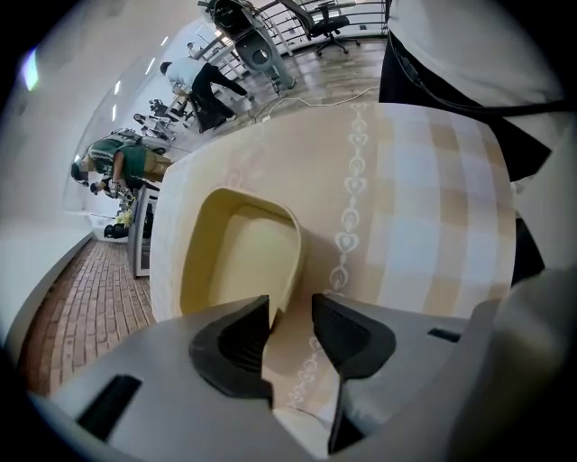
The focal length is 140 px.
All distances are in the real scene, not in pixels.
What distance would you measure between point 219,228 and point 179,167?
351mm

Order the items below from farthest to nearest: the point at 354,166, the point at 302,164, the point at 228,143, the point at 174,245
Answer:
the point at 174,245
the point at 228,143
the point at 302,164
the point at 354,166

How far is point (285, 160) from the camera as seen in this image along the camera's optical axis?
0.15 meters

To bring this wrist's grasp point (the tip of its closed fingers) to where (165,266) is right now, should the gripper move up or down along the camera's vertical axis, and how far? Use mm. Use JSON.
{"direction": "down", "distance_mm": 49}

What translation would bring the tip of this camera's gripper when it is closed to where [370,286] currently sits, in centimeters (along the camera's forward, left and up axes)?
(-1.0, -5.9, 0.6)

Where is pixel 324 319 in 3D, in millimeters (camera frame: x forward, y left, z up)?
(80, -23, -60)

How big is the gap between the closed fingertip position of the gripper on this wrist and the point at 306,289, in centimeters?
1.7

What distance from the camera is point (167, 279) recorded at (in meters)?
0.29

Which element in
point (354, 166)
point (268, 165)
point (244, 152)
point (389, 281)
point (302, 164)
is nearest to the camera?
point (389, 281)

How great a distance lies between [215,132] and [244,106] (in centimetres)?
65.7

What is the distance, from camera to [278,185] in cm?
15.1

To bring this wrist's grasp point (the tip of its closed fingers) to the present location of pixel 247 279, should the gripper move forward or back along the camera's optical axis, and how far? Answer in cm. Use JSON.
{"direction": "forward", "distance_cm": 3.8}

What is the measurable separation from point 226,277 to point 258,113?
191.8 cm

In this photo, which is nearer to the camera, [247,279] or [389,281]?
[389,281]

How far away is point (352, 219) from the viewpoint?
0.11m

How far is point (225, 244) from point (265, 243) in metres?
0.06

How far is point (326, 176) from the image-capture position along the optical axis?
0.417 ft

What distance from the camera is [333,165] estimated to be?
0.12 metres

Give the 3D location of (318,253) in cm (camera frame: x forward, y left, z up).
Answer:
(12.3, -2.7, -2.1)

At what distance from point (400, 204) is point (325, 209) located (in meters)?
0.07

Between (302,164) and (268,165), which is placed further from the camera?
(268,165)

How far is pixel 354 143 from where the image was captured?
117mm

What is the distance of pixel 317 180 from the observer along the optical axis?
13.1 cm

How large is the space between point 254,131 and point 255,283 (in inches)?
8.69

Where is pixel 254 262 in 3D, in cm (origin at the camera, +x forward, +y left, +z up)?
(14.7, 3.9, -3.5)

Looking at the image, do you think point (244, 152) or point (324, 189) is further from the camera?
point (244, 152)

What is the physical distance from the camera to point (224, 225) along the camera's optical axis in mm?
158
